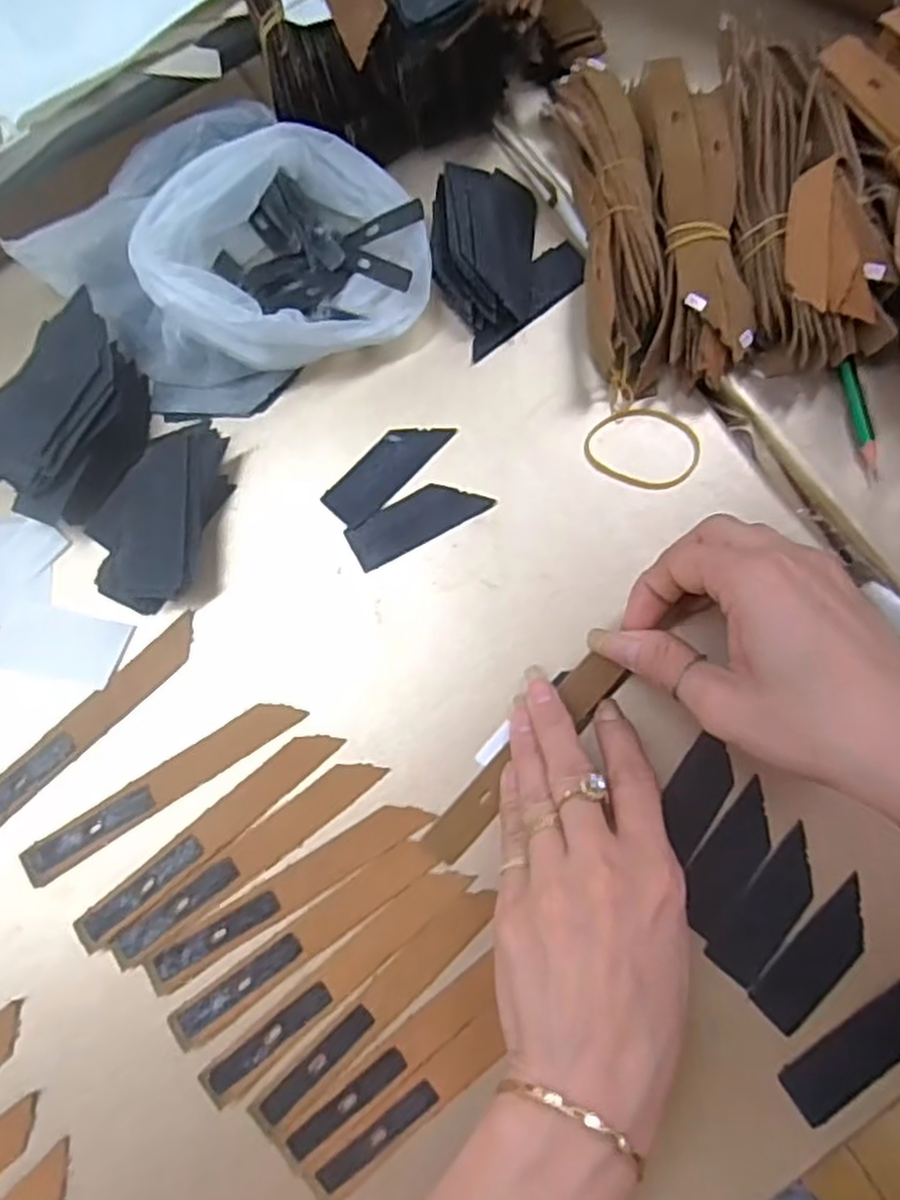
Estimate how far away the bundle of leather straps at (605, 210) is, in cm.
34.7
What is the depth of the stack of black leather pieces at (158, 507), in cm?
32.6
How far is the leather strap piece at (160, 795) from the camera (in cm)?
31.7
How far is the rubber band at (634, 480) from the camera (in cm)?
34.7
